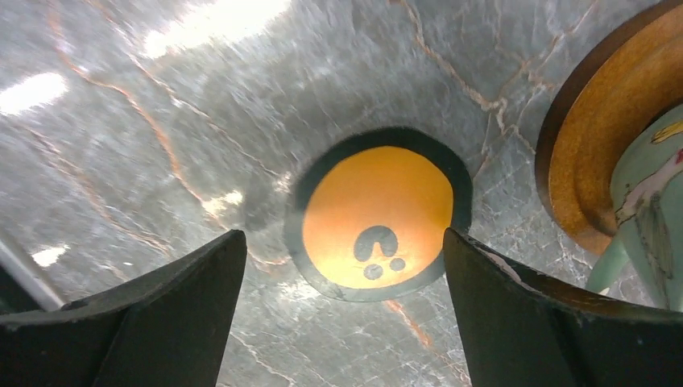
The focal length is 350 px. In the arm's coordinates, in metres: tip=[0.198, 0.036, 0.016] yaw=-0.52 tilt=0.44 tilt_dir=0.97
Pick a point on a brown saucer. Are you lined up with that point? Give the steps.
Brown saucer: at (593, 152)
Where the gripper would land: (341, 228)
Gap right in the image: about 0.098 m
Gap up in the image: about 0.038 m
Image right, in the arm's axes = (cos(yaw), sin(yaw)) = (cos(-0.52), sin(-0.52)) = (0.868, -0.497)
Image up, in the arm's axes = (-sin(yaw), cos(yaw)) = (0.497, 0.868)
Move = gap right * image right + gap up * image up = 0.098 * (0.868, -0.497) + 0.038 * (0.497, 0.868) = (0.104, -0.016) m
Target = tip + move = (0.198, 0.036) + (0.104, -0.016) = (0.302, 0.020) m
Length of the move = sqrt(0.104^2 + (-0.016)^2) = 0.105 m
Lined up (within 0.02 m)? 0.105 >= 0.02, so no
